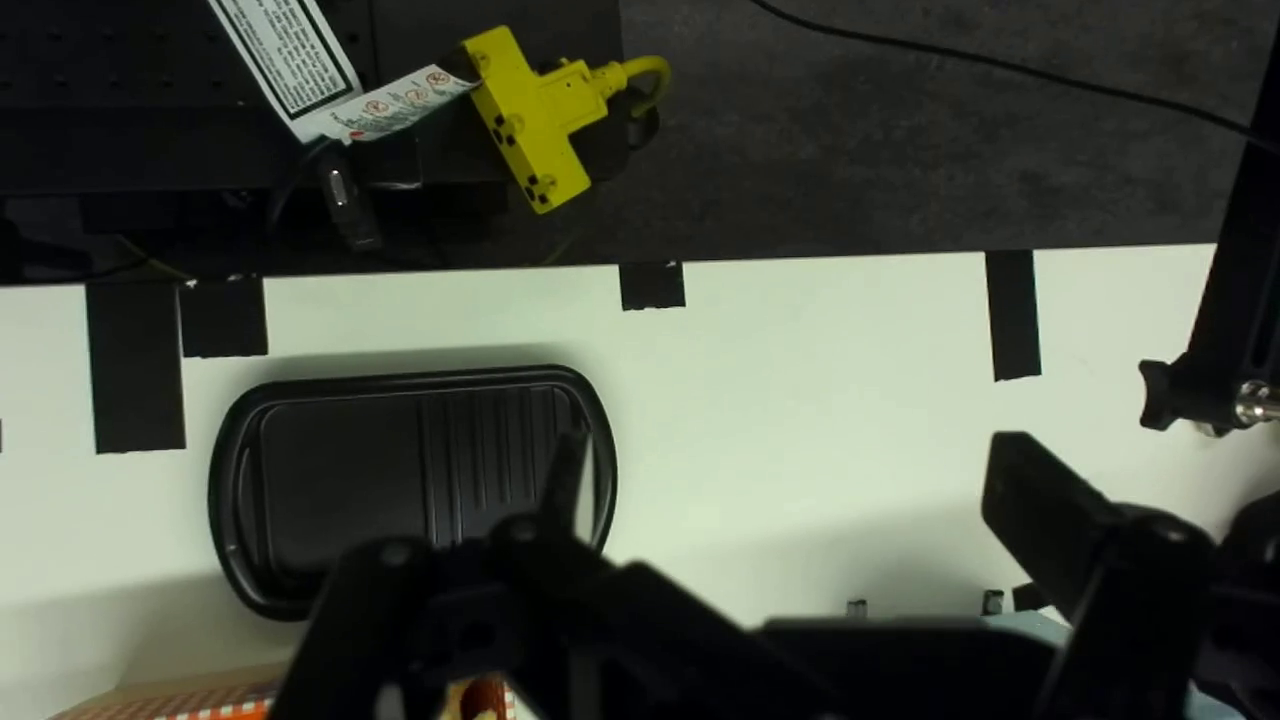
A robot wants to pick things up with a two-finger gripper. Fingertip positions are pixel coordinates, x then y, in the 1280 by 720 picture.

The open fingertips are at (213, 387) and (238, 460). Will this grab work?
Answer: No

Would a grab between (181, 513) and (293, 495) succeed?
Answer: Yes

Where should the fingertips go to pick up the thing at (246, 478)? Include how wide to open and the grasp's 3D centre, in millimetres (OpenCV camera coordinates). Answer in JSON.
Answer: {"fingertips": [[339, 357], [381, 415]], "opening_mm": 47, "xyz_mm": [-191, 16, 493]}

